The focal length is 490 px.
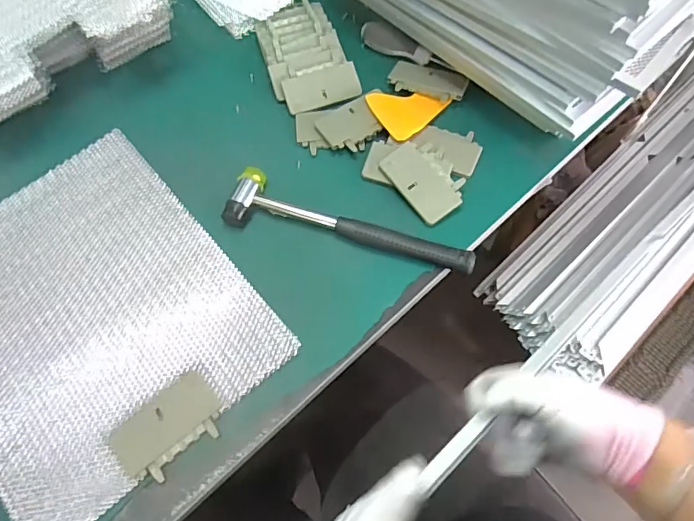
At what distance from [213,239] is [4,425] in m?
0.227

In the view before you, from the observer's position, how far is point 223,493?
58.0 centimetres

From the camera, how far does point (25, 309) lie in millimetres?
451

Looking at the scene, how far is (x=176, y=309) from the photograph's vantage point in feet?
1.459

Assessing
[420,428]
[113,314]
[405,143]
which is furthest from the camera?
[420,428]

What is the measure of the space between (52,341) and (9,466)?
10.4cm

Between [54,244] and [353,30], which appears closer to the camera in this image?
[54,244]

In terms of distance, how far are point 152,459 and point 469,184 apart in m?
0.381

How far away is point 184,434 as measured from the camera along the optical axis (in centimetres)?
39.9

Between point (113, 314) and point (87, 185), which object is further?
point (87, 185)

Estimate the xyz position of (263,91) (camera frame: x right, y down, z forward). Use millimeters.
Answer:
(-95, -193, 558)

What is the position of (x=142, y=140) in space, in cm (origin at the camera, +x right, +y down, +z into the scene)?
(-22.2, -13.0, 52.9)

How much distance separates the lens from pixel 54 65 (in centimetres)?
55.2

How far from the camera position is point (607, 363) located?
1.849 ft

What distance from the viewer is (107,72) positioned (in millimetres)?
584

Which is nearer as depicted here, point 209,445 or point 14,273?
point 209,445

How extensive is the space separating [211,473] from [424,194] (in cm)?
31.2

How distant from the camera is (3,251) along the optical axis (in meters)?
0.475

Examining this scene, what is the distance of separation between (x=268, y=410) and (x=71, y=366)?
0.583ft

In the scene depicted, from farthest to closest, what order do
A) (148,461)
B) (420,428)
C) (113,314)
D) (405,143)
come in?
(420,428)
(405,143)
(113,314)
(148,461)

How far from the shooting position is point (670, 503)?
0.338 metres

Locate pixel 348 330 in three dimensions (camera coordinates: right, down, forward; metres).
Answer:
(0.001, 0.062, 0.432)

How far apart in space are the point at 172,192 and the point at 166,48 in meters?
0.221
